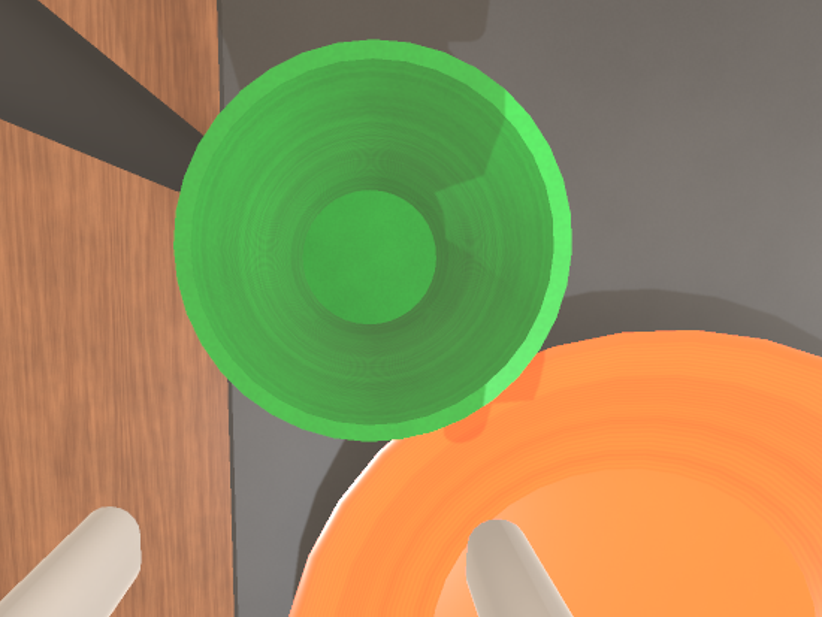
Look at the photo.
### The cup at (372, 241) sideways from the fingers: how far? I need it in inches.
0.6 in to the right.

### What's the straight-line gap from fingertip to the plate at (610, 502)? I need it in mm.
110 mm.

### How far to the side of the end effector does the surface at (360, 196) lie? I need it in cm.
1.2 cm to the right.

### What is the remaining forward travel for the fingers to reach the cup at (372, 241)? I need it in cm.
6.2 cm.

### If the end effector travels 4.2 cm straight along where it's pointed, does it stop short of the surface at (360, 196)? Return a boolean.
True

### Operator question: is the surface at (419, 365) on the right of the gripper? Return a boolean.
True

